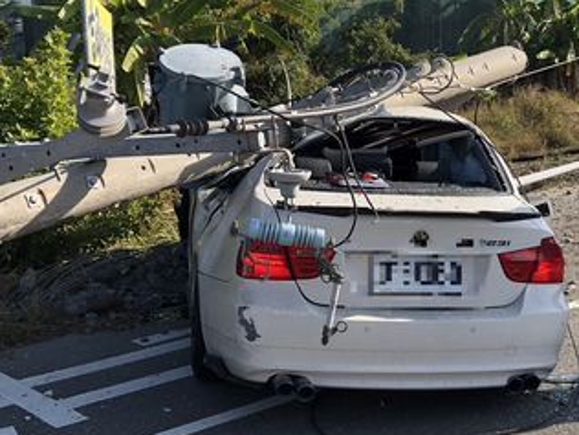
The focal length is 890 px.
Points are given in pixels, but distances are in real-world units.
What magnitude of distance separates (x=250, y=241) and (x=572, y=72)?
25.7 meters

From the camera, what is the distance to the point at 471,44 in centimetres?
3387

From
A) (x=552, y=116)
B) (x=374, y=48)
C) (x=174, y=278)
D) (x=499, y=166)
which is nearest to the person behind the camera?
(x=499, y=166)

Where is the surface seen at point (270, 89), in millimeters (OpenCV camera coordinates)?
(-392, -2691, 18723)

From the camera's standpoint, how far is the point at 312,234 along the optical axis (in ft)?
13.3

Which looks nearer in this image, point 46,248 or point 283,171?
point 283,171

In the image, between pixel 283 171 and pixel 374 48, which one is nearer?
pixel 283 171

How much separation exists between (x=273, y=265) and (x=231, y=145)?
0.79 metres

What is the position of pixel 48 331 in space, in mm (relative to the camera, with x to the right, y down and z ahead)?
(-1663, 787, 6373)

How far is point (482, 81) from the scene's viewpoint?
809cm

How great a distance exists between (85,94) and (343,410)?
2059 millimetres

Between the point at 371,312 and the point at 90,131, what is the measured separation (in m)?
1.57

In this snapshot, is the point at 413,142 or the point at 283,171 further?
the point at 413,142

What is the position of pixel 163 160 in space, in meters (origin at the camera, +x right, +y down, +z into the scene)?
(-0.76, -0.35, 5.53)

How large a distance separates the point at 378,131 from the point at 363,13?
33.8 meters

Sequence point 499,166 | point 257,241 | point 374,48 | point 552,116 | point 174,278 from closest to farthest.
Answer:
point 257,241, point 499,166, point 174,278, point 552,116, point 374,48

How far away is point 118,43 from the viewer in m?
16.2

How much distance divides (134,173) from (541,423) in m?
2.72

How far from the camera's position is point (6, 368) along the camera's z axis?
570 cm

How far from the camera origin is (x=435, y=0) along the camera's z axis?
41.6 metres

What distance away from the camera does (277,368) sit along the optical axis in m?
4.18

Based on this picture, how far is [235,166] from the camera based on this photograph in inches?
203

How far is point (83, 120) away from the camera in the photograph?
4.25 metres
